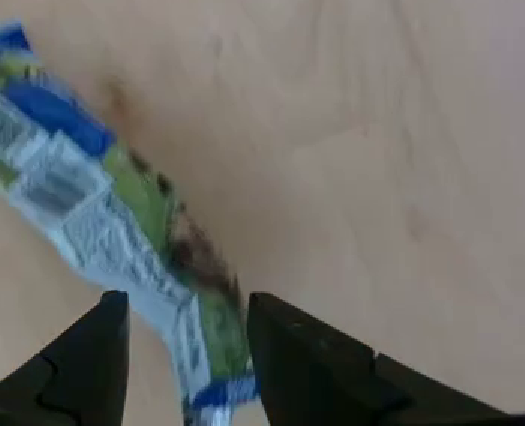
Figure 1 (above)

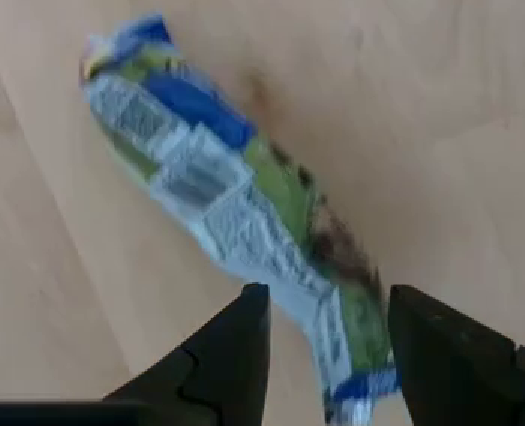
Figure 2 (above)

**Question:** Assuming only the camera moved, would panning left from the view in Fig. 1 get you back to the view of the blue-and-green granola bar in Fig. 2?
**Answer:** Yes

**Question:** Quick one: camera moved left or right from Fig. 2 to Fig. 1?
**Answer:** Right

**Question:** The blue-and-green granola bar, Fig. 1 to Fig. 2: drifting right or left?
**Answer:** Right

